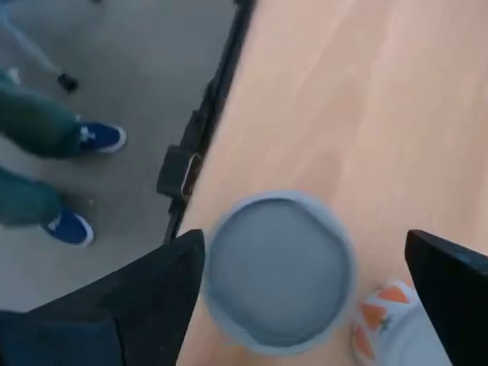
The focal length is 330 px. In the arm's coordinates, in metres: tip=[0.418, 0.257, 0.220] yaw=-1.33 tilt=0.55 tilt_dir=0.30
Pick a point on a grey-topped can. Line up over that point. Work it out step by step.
Grey-topped can: at (281, 269)
Where the gripper would land: (305, 242)
Error right in the picture ≈ -0.011 m
Error up in the picture ≈ -0.012 m
Picture right, in the arm's axes = (cos(yaw), sin(yaw)) = (cos(-1.33), sin(-1.33)) = (0.238, -0.971)
Picture up, in the arm's axes = (-sin(yaw), cos(yaw)) = (0.971, 0.238)
Move = error right × picture right + error up × picture up = -0.011 × (0.238, -0.971) + (-0.012) × (0.971, 0.238) = (-0.014, 0.008) m
Goal = tip + move = (0.418, 0.257) + (-0.014, 0.008) = (0.404, 0.265) m
Length of the move = √((-0.014)² + 0.008²) = 0.016 m
Lined up before the move (within 0.02 m)? 0.016 < 0.02, so yes
